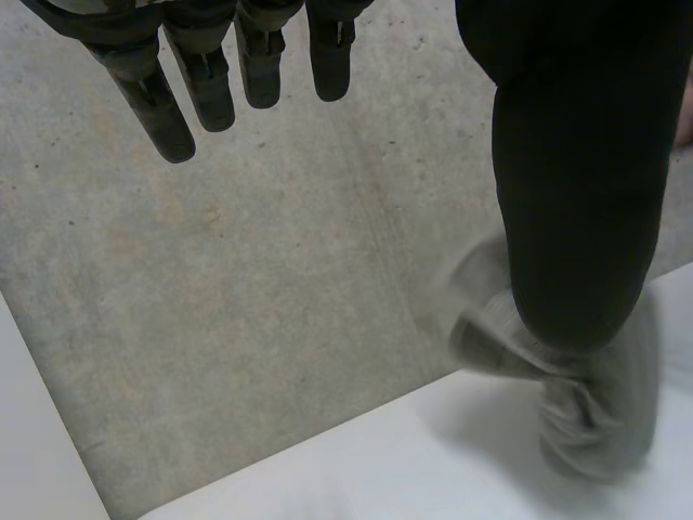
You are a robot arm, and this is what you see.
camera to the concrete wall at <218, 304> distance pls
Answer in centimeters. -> The depth is 68.6cm.
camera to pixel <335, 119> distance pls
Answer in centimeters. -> The depth is 70.4cm.
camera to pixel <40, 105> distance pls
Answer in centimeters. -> The depth is 60.6cm.
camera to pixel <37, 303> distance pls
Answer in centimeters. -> The depth is 62.9cm.
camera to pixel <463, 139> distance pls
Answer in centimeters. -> The depth is 75.6cm.
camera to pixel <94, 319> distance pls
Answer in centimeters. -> The depth is 64.8cm.
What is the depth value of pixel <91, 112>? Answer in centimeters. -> It's about 62.1cm away.
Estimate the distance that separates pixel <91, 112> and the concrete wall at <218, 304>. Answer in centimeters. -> Roughly 34.2cm.
